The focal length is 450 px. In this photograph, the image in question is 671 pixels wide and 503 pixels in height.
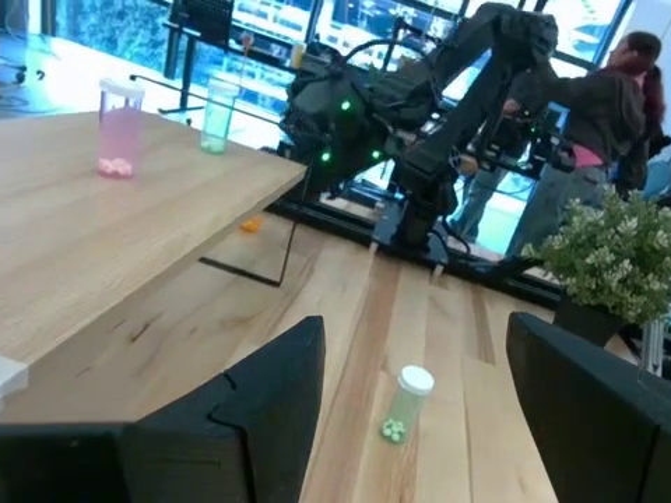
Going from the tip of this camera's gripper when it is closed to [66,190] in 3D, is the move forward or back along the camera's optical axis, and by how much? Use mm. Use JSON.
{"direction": "forward", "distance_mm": 170}

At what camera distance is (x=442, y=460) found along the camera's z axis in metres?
0.364

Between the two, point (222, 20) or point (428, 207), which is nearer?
point (428, 207)

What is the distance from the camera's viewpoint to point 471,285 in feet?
2.306

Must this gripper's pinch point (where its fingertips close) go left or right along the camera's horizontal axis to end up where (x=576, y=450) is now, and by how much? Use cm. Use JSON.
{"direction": "right", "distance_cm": 2.2}

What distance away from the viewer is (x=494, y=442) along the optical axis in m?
0.398

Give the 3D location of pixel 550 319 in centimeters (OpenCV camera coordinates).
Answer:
(33.0, 10.4, 66.7)

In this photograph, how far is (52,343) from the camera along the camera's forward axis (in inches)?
6.68

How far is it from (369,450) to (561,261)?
34.0cm

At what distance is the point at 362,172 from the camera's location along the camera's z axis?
1.925 ft

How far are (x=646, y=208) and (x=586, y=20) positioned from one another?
14.069 ft

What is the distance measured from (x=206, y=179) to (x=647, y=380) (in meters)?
0.339

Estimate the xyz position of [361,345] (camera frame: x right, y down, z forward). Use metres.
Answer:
(0.028, 0.100, 0.478)

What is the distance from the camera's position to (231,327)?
0.447 meters

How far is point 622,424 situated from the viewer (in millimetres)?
61

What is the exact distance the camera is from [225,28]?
3.730 metres

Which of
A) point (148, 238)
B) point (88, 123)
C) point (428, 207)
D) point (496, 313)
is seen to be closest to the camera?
point (148, 238)

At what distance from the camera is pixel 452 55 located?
0.579 meters

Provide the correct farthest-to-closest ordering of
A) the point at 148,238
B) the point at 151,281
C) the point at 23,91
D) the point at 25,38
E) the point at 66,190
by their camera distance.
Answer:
the point at 25,38 > the point at 23,91 > the point at 66,190 > the point at 148,238 > the point at 151,281

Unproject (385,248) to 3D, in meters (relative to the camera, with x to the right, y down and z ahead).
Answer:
(0.080, -0.005, 0.715)

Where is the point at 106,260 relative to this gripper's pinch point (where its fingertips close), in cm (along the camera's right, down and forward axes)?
(-12.9, -1.6, 11.8)

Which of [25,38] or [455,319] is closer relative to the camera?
[455,319]

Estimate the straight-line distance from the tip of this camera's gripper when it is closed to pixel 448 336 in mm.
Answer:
459

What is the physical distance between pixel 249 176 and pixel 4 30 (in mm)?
4558

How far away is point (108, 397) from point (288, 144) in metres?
0.363

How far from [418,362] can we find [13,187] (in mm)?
376

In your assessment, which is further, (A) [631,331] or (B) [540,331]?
(A) [631,331]
